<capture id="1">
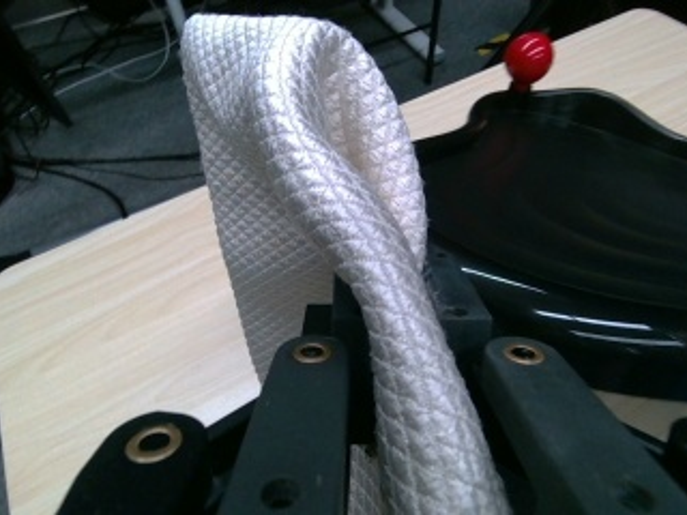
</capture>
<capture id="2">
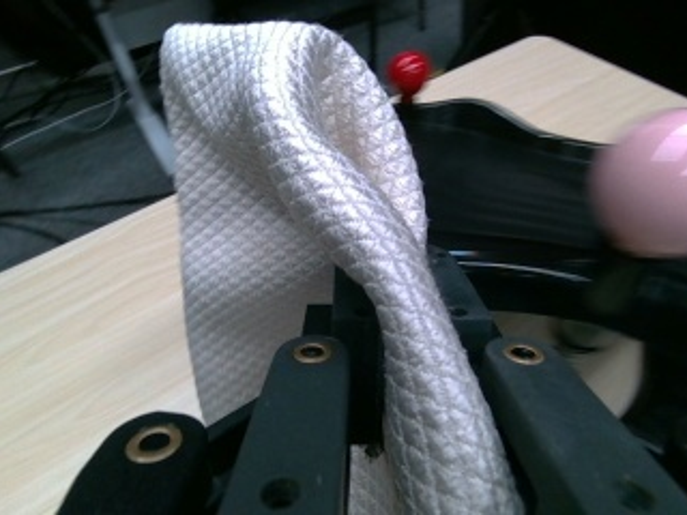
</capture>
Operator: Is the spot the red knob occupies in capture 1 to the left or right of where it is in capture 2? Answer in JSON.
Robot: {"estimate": "right"}
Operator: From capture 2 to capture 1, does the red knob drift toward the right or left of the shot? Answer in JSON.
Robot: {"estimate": "right"}
